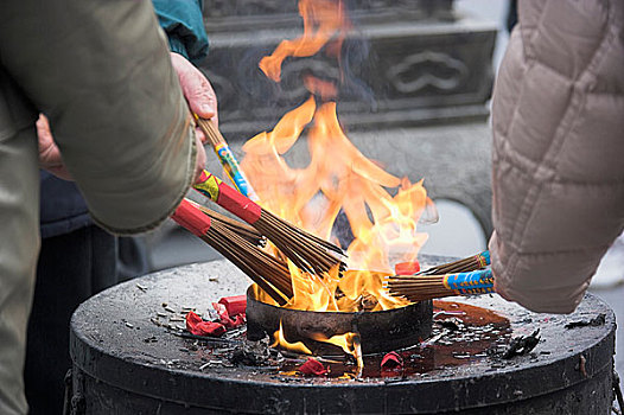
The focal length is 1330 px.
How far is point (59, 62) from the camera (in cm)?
117.1
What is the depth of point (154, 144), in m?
1.22
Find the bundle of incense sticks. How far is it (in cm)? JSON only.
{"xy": [275, 228], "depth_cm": 162.3}
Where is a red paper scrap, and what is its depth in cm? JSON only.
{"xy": [203, 326], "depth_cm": 165.7}
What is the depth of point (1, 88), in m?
1.19
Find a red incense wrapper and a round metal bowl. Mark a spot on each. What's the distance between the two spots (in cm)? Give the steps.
Red incense wrapper: at (237, 204), depth ≈ 161.4 cm
Round metal bowl: at (342, 323), depth ≈ 156.1 cm
Gap across the image ≈ 18.7 cm
Depth gap = 161.4 − 156.1 = 5.3 cm
Total distance = √(gap across the image² + depth gap²) = √(18.7² + 5.3²) = 19.4 cm
